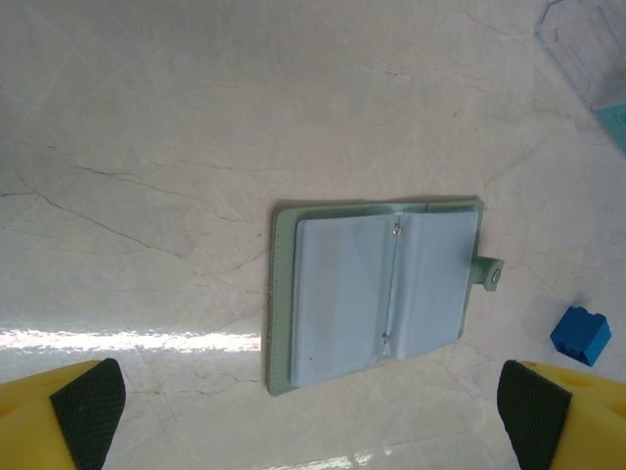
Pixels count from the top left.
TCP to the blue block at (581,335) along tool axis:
20.9 cm
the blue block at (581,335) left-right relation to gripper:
Right
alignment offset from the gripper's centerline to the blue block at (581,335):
25.5 cm to the right; 16.6 cm down
